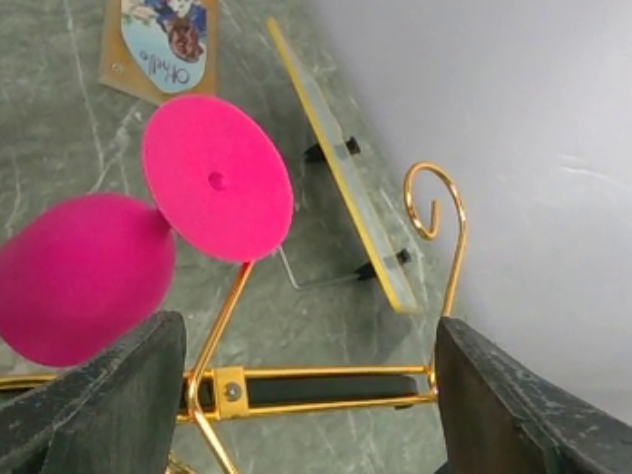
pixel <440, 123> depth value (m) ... 0.911
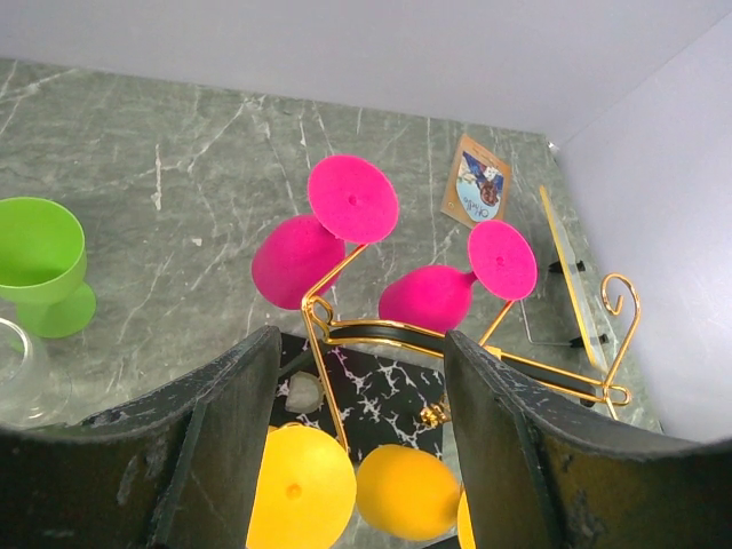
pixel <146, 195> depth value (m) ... 0.589
